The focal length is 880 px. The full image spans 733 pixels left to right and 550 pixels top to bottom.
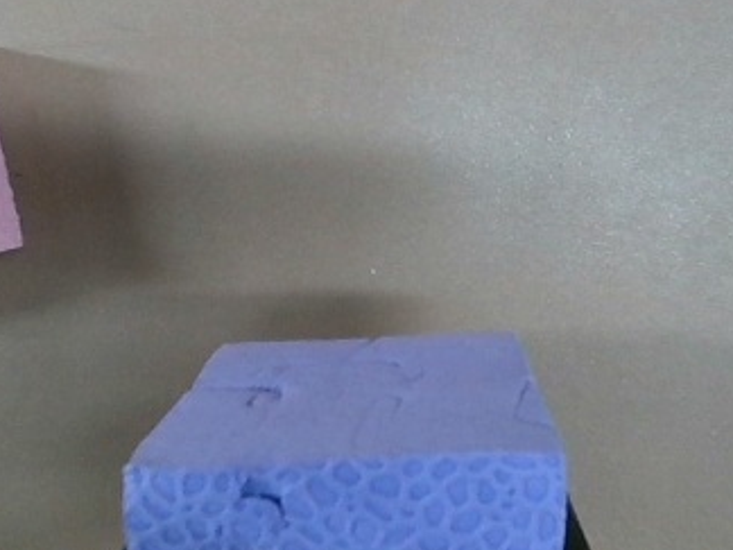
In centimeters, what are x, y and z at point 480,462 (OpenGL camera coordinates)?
(1.6, -2.5, -12.0)

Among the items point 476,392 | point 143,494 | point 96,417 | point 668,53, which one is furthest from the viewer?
point 96,417

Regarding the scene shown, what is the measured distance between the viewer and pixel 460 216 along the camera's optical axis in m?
0.243

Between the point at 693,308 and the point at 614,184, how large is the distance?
0.136 feet

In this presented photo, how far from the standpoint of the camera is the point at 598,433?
0.247 meters

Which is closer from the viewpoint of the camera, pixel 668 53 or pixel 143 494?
pixel 143 494

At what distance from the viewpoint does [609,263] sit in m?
0.242

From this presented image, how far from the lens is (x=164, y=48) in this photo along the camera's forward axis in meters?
0.244

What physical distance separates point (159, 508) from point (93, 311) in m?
0.141

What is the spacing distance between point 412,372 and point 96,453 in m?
0.136

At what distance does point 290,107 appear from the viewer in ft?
0.798

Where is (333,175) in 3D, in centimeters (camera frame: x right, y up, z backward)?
(-0.9, 2.8, -24.4)

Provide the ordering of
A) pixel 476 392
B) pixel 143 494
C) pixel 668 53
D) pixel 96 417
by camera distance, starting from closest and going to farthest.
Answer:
1. pixel 143 494
2. pixel 476 392
3. pixel 668 53
4. pixel 96 417

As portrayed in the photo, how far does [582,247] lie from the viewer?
24.2cm

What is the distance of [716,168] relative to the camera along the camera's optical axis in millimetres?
237

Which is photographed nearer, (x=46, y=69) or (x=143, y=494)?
(x=143, y=494)

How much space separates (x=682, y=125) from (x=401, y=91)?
0.259ft

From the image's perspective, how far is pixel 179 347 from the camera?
0.253 meters

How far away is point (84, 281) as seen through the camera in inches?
9.95

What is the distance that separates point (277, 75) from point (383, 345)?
10.3cm

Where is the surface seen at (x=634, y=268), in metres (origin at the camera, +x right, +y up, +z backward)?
(0.075, 0.002, -0.242)
